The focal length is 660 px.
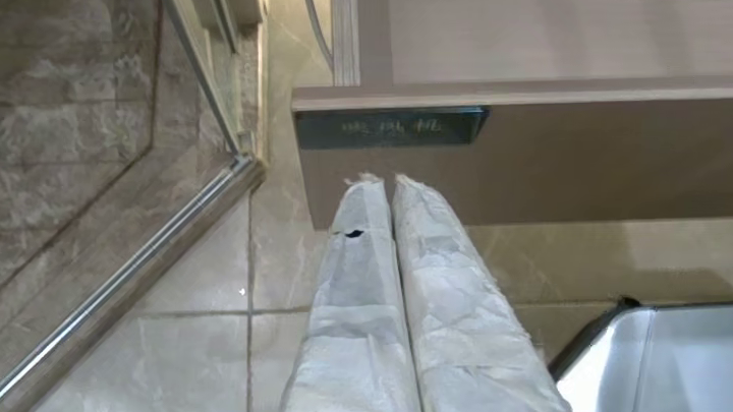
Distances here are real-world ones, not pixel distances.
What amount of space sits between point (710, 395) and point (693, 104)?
0.259 metres

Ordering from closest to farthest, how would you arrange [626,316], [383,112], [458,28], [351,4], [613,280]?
[383,112], [351,4], [626,316], [458,28], [613,280]

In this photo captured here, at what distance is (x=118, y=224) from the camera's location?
27.71 inches

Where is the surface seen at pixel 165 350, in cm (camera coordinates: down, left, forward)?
(15.8, 22.1, 68.9)

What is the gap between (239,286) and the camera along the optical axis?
2.361 ft

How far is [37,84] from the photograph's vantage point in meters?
0.762

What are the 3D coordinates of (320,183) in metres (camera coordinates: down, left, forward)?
(-0.012, 0.029, 0.379)

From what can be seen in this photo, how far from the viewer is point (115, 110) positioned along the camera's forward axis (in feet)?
2.496

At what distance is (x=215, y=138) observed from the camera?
0.732 meters

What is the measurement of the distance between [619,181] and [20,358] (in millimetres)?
587

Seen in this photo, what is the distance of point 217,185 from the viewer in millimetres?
715

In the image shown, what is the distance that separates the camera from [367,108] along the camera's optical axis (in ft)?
1.008

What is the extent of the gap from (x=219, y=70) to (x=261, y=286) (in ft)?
0.792

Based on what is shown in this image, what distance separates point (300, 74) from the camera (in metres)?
0.805

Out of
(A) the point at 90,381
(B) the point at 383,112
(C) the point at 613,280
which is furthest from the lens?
(C) the point at 613,280

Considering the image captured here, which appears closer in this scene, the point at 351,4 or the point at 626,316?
the point at 351,4

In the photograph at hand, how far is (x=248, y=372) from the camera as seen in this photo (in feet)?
2.263

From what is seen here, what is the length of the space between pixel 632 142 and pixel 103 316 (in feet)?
1.776

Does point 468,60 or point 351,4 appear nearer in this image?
point 351,4

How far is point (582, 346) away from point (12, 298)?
1.886 feet

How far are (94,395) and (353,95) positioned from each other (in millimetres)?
524

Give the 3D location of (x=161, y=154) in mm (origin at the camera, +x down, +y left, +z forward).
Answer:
(-58, 240, 743)

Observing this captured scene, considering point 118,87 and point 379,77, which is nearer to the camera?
point 379,77
